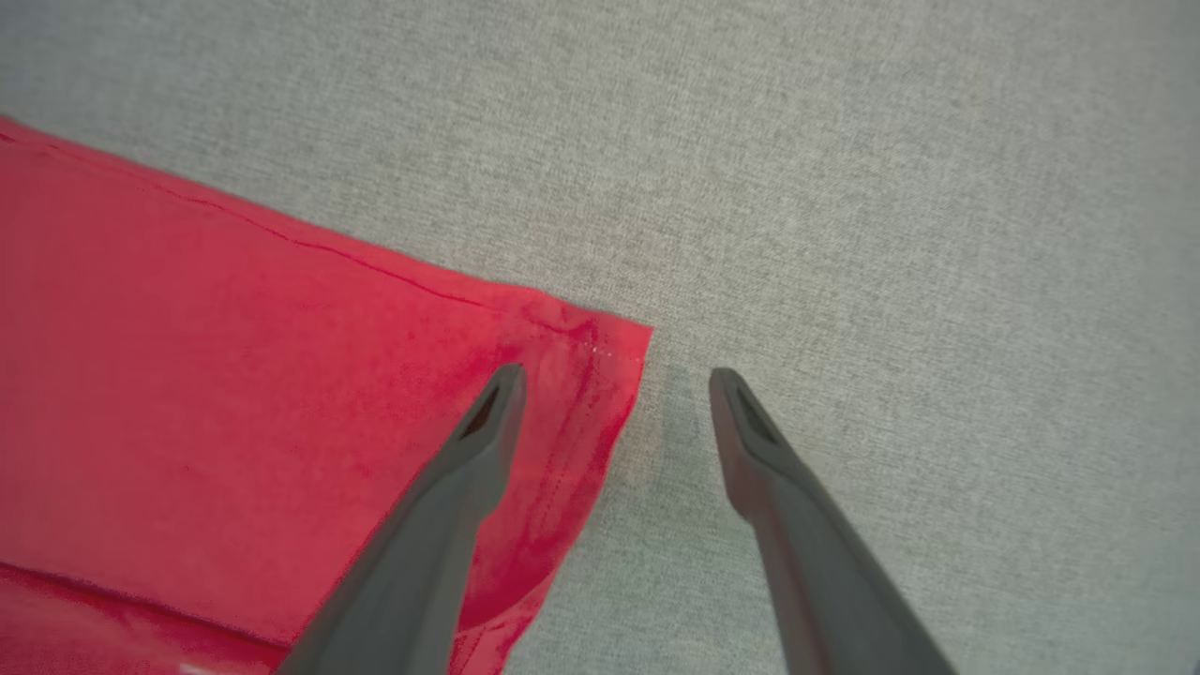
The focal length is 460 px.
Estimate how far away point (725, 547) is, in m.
0.152
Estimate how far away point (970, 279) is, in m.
0.154
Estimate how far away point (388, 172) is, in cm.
14.3
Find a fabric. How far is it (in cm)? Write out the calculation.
Location: (247, 362)
Edge pixels: (202, 621), (327, 230)
Size in pixels = sqrt((327 - 202)^2 + (621 - 230)^2) = 410 px
True size: about 13.2 cm
Distance from the camera = focal length * true size / size in pixels = 460 * 13.2 / 410 = 14.8 cm
